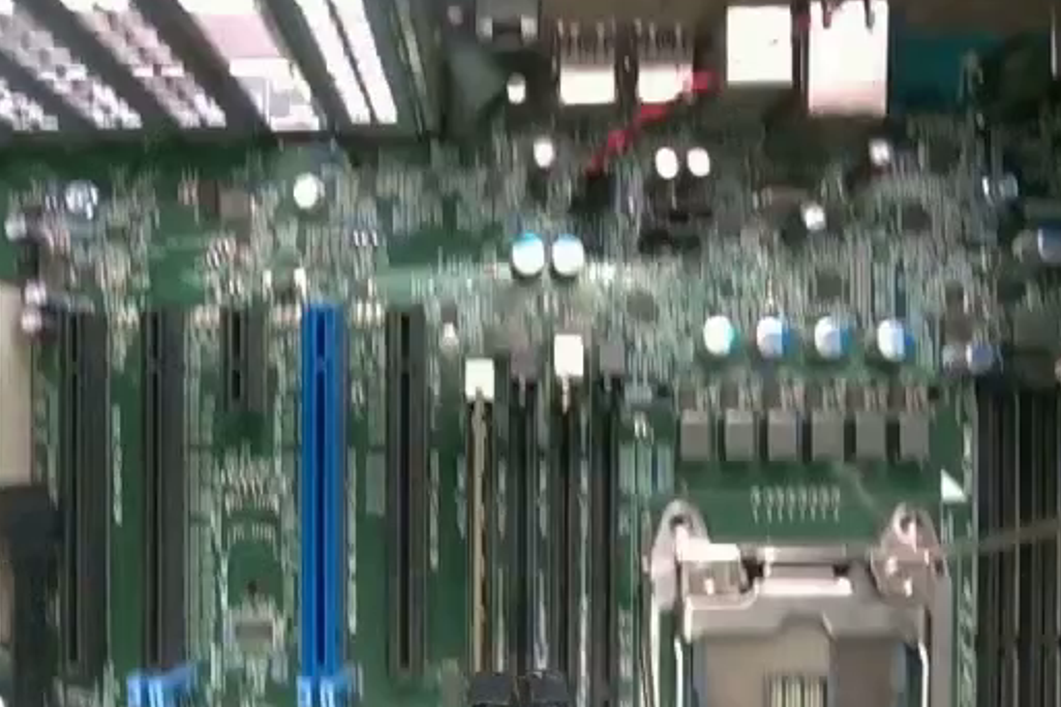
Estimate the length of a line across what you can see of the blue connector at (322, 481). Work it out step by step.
Actual span ≈ 9.5 cm
Opposite edges: (321, 701), (324, 305)
Span in the image = √((324 − 321)² + (701 − 305)²) = 396 px
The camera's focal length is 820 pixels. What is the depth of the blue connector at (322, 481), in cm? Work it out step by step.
Depth = focal length × actual span ÷ span in the image = 820 × 9.5 ÷ 396 = 19.7 cm
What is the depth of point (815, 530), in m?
0.199
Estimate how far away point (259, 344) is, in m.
0.203
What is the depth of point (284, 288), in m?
0.204
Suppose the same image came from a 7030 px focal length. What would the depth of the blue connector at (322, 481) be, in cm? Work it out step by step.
Depth = focal length × actual span ÷ span in the image = 7030 × 9.5 ÷ 396 = 168.6 cm
